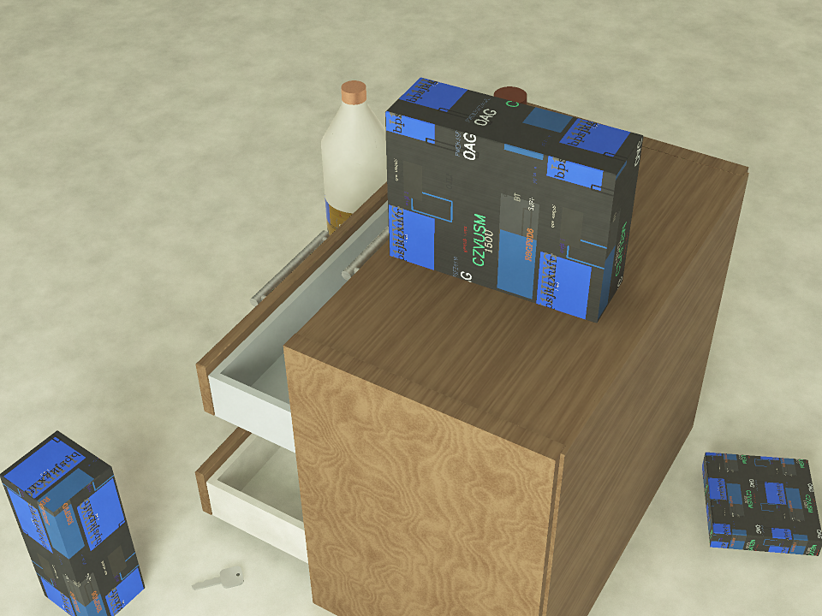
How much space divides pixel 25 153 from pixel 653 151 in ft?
3.591

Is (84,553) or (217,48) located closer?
(84,553)

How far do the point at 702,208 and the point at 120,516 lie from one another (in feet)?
2.094

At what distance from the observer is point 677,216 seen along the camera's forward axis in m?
1.090

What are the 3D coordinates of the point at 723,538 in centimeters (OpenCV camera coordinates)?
(33.6, 24.8, 124.1)

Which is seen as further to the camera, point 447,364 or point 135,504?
point 135,504

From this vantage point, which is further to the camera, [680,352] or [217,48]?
[217,48]

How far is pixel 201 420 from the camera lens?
1.403 metres

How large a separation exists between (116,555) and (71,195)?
76.3 centimetres

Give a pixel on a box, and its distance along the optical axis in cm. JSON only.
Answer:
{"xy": [74, 527], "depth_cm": 108.3}

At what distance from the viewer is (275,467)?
4.326 ft

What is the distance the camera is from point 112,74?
2.024 metres

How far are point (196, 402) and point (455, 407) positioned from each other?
0.601m

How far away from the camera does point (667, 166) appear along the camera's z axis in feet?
3.777

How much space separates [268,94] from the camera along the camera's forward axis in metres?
1.968

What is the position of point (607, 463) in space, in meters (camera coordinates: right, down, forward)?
(0.173, 0.137, 1.018)

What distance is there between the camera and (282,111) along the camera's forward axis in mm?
1927

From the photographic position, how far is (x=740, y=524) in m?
1.244
